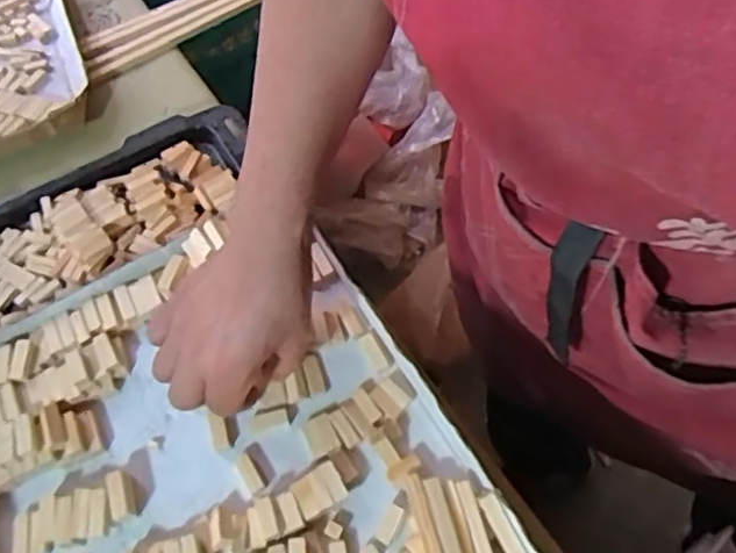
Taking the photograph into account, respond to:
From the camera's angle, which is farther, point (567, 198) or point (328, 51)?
point (328, 51)

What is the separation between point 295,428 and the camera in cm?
50.2

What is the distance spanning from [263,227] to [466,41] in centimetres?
21.8

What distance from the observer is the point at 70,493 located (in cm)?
48.4

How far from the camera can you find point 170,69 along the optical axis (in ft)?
2.434

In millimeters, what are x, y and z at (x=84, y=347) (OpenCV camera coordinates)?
(-210, 50, 520)

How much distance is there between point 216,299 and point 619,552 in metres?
0.927

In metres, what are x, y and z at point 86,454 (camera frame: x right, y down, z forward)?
(-0.196, 0.120, 0.499)

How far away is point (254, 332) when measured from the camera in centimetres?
42.4

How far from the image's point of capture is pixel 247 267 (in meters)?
0.425

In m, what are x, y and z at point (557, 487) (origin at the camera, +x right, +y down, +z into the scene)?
(0.293, 0.318, 1.130)

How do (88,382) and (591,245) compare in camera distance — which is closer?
(591,245)

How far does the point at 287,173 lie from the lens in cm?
40.8

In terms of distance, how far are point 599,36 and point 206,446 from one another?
404mm

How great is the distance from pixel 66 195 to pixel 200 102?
0.577 ft

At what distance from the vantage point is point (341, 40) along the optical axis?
0.388 metres

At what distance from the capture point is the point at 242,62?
128.0cm

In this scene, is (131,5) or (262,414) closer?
(262,414)

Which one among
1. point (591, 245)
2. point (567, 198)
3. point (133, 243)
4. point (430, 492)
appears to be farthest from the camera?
point (133, 243)

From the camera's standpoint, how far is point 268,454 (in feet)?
1.631

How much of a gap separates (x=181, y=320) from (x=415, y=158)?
3.203ft

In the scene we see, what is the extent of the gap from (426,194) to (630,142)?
1.166 metres

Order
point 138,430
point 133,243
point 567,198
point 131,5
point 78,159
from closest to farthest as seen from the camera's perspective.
1. point 567,198
2. point 138,430
3. point 133,243
4. point 78,159
5. point 131,5
